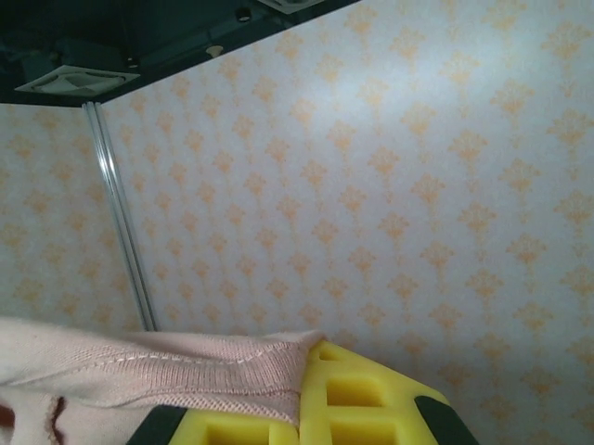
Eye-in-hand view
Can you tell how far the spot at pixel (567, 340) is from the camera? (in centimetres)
60.0 cm

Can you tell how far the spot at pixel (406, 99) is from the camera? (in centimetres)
62.1 cm

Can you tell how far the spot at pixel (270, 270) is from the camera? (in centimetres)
82.5 cm

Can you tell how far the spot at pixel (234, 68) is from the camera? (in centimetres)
74.5 cm

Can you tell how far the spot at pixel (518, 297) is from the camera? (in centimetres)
61.7 cm

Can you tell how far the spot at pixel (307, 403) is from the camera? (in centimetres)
6.1 cm

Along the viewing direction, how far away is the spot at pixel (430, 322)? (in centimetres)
69.5 cm

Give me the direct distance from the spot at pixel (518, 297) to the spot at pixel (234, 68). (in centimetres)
69.0 cm

